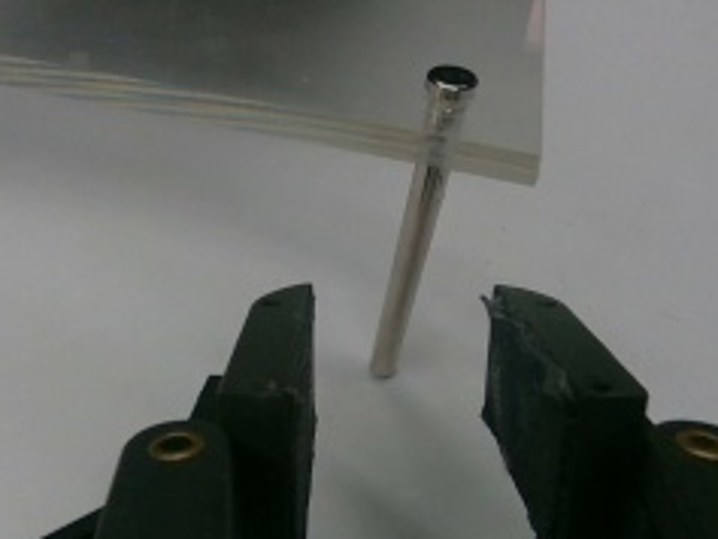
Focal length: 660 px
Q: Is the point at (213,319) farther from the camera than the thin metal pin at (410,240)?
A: Yes
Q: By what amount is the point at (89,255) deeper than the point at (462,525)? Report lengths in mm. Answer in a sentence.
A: That's about 37 mm.
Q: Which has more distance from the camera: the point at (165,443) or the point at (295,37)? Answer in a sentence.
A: I think the point at (295,37).
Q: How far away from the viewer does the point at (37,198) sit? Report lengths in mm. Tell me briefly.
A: Around 175 mm.
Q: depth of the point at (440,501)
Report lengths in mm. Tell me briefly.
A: Maybe 130 mm.
